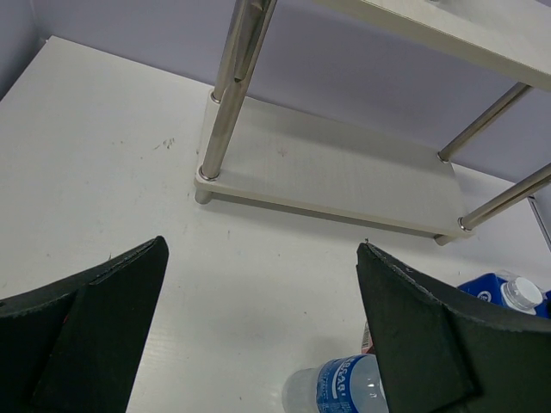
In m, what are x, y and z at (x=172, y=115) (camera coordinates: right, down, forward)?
(-0.178, -0.164, 0.590)

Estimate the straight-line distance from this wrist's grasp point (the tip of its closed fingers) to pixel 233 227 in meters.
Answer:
0.373

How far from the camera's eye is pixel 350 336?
1.609 feet

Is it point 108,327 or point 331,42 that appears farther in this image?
point 331,42

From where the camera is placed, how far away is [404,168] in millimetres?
626

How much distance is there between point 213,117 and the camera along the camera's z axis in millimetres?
533

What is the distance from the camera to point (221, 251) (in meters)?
0.491

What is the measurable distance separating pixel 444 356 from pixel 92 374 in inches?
3.53

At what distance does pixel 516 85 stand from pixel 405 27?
0.383m

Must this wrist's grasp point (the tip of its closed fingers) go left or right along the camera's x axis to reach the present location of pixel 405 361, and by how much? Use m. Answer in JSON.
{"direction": "right", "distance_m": 0.043}

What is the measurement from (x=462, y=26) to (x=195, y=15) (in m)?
0.426

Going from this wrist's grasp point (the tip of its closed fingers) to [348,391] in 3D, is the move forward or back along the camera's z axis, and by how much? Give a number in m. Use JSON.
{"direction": "forward", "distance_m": 0.152}

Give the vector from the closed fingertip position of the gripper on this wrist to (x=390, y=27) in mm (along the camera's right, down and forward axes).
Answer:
(106, -174, 139)

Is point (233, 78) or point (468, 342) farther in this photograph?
point (233, 78)

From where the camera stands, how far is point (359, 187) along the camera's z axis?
0.562 metres

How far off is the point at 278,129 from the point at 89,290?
50.8 centimetres

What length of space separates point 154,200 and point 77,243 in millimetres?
117

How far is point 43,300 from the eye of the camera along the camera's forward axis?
79 millimetres

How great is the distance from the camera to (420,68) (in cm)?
60.3

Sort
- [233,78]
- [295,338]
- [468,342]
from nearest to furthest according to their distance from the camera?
1. [468,342]
2. [233,78]
3. [295,338]

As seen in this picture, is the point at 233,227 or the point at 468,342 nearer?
the point at 468,342

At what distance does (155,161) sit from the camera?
0.532 metres

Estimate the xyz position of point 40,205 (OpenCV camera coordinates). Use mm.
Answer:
(-308, -5, 440)

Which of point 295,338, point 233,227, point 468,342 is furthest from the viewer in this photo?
point 233,227

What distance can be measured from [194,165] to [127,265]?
1.501ft

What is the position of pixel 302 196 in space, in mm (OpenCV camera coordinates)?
(43, -18, 511)

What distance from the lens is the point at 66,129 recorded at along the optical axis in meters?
0.510
